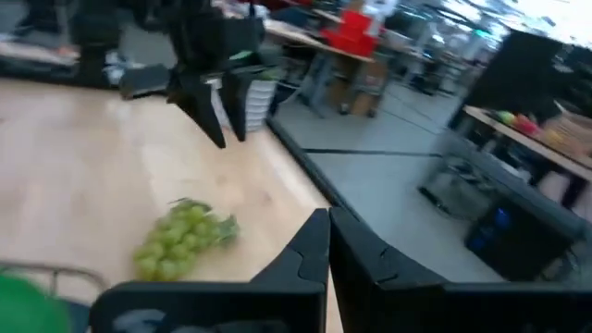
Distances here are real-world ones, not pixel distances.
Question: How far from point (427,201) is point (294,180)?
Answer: 96.0 inches.

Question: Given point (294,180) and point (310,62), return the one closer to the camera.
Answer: Point (294,180).

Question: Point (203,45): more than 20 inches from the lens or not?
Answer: Nope.

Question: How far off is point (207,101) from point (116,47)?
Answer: 17.4 inches.

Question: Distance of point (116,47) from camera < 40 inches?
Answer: Yep.

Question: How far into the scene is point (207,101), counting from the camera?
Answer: 12.3 inches.

